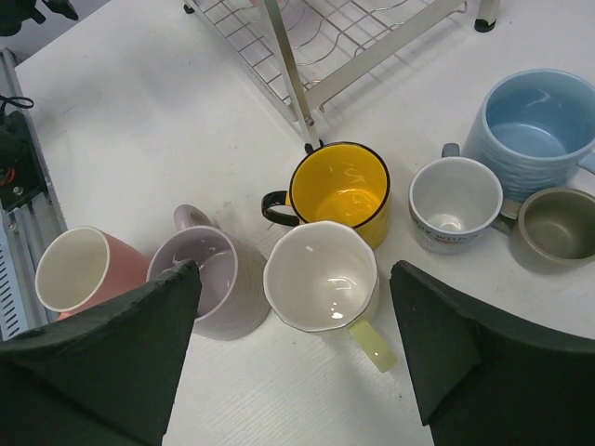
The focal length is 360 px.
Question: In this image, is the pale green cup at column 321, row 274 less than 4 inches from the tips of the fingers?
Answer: No.

